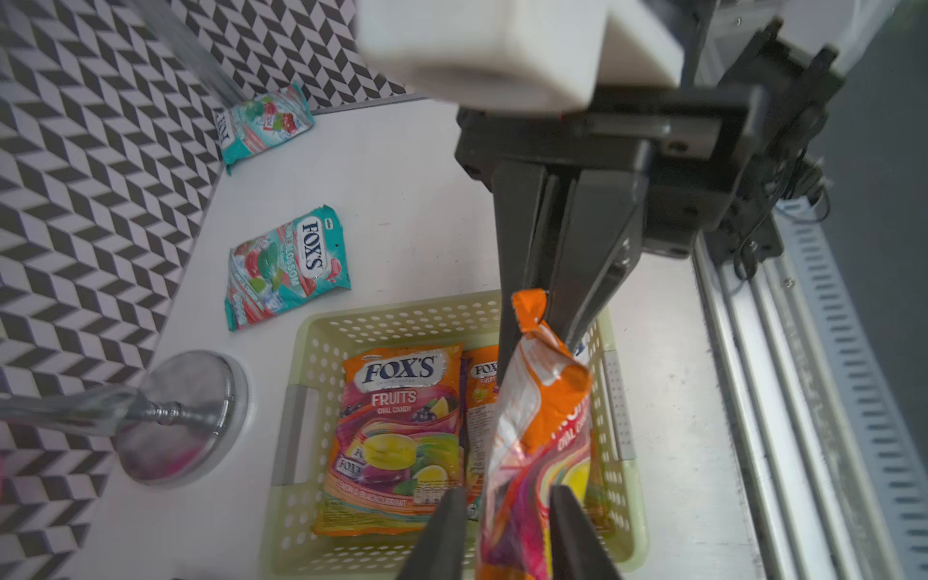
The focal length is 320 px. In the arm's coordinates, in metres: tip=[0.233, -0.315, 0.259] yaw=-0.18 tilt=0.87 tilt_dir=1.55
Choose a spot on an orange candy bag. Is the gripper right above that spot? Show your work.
Orange candy bag: at (532, 417)
Where the gripper would land: (490, 493)
Error right in the picture ≈ 0.014 m
Error up in the picture ≈ 0.020 m
Picture right, in the arm's axes = (cos(yaw), sin(yaw)) = (cos(-0.18), sin(-0.18)) = (0.984, -0.179)
Picture up, in the arm's axes = (-sin(yaw), cos(yaw)) = (0.179, 0.984)
Move = error right × picture right + error up × picture up = 0.014 × (0.984, -0.179) + 0.020 × (0.179, 0.984) = (0.017, 0.017) m
Goal = tip + move = (0.233, -0.315) + (0.017, 0.017) = (0.250, -0.298) m
Length of the move = √(0.017² + 0.017²) = 0.024 m
Lined up (within 0.02 m)? 0.024 ≥ 0.02, so no
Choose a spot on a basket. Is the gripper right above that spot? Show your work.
Basket: at (397, 431)
Where the gripper would land: (490, 493)
Error right in the picture ≈ -0.127 m
Error up in the picture ≈ 0.027 m
Picture right, in the arm's axes = (cos(yaw), sin(yaw)) = (cos(-0.18), sin(-0.18)) = (0.984, -0.179)
Picture up, in the arm's axes = (-sin(yaw), cos(yaw)) = (0.179, 0.984)
Move = error right × picture right + error up × picture up = -0.127 × (0.984, -0.179) + 0.027 × (0.179, 0.984) = (-0.120, 0.049) m
Goal = tip + move = (0.233, -0.315) + (-0.120, 0.049) = (0.113, -0.266) m
Length of the move = √((-0.120)² + 0.049²) = 0.130 m
Lined up (within 0.02 m)? 0.130 ≥ 0.02, so no
